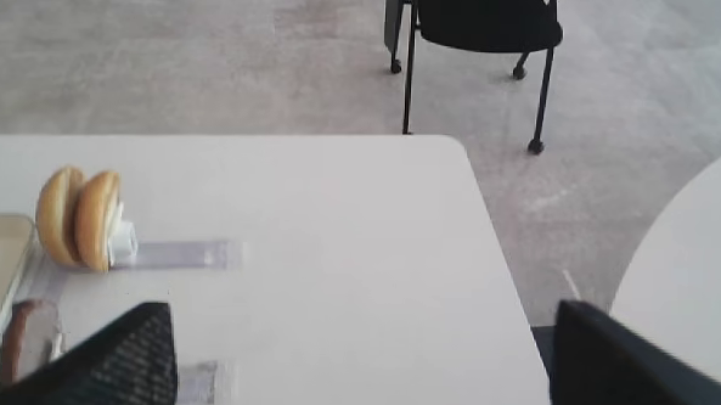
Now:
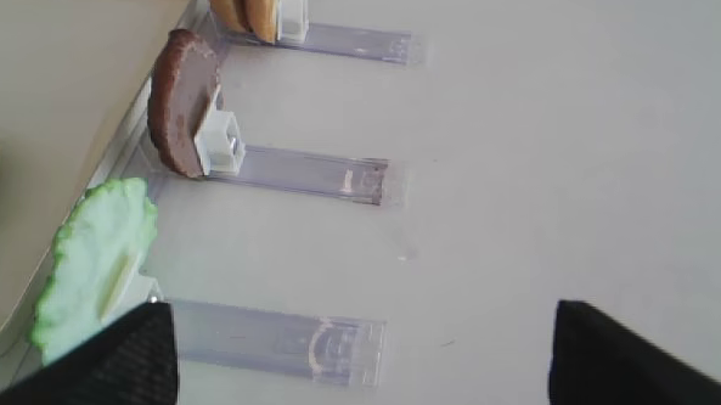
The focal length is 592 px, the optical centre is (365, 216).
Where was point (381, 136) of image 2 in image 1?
[209, 339]
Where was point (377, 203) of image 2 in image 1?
[212, 401]
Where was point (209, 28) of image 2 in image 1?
[47, 265]
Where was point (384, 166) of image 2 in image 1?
[215, 367]
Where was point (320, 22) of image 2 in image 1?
[148, 241]
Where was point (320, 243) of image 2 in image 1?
out of view
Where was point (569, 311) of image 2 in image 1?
on the gripper
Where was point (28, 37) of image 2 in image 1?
out of view
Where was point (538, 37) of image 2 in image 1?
[329, 226]
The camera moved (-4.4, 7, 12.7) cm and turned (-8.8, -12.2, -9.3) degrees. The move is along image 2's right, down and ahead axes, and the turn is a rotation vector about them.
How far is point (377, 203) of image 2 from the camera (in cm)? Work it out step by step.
Same point in image 1: (212, 401)
Lens distortion: small
Without the rotation = (212, 401) rotated by (8.8, 12.2, 9.3) degrees = (325, 285)
Parallax in y = 285 - 203 = 82 px
Pixels from centre = 285 - 216 = 69 px
Depth = (focal length · move down - pixels from centre · move ahead) / parallax = (592 · 7 - 69 · 12.7) / 82 = (4144 - 876.3) / 82 = 3267.7 / 82 = 39.8 cm
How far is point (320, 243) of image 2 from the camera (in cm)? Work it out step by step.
Same point in image 1: out of view, so can't triangulate
Depth ≈ 38.2 cm
